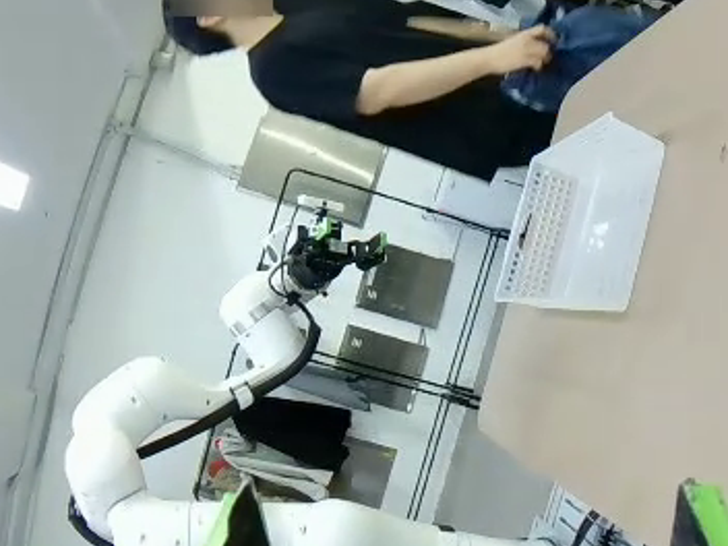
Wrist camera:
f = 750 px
<question>What is the distance between the spot at x=300, y=532 and the spot at x=154, y=98, measured point to point, in centimetres? Digits only.</question>
<answer>377</answer>
<question>How far off is the basket seen at x=580, y=243 from whoever took this picture, in centimetres? Digits only.</question>
<answer>94</answer>
<question>What is the distance between the camera and the spot at x=282, y=427, in centimetres? Digits only.</question>
<answer>388</answer>
<question>How far into the scene is the spot at x=300, y=532, counting from the camera, in centimetres? Digits only.</question>
<answer>93</answer>
<question>is the spot at x=154, y=98 further away than 240 centimeters from cam</question>
<answer>yes</answer>
